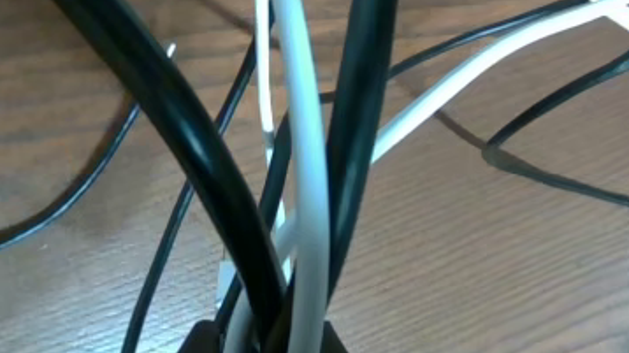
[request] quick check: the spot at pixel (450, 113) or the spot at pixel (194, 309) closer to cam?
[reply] The spot at pixel (194, 309)
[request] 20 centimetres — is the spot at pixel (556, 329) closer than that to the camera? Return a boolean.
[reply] False
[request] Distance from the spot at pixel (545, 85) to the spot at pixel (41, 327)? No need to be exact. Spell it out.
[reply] Twenty-nine centimetres
